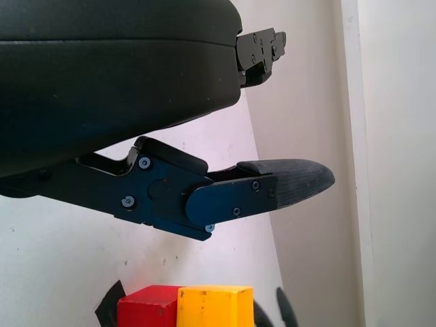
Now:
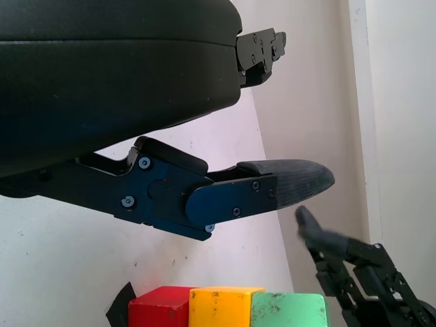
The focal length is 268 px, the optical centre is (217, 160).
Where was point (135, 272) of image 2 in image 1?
[125, 270]
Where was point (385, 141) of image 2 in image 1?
[376, 146]
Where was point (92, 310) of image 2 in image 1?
[82, 307]
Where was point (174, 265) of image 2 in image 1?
[165, 264]
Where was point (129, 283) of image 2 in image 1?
[118, 281]
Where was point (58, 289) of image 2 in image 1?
[49, 286]
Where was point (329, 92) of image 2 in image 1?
[322, 97]
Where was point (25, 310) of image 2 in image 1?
[15, 306]
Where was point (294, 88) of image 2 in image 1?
[288, 92]
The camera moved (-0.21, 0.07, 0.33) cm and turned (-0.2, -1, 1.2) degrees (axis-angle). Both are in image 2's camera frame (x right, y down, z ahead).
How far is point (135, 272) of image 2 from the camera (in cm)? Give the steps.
In image 1: (125, 270)
Lens distortion: small
Without the rotation = (125, 270) rotated by (0.2, 1, -1.2) degrees = (133, 270)
Shift in x = 133 − 135 = -2 px, too small to triangulate
Estimated depth ≈ 13.8 cm
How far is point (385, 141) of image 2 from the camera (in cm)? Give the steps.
In image 1: (376, 146)
Lens distortion: small
Without the rotation = (376, 146) rotated by (0.2, 1, -1.2) degrees = (382, 141)
Shift in x = 382 − 385 = -3 px, too small to triangulate
Estimated depth ≈ 33.3 cm
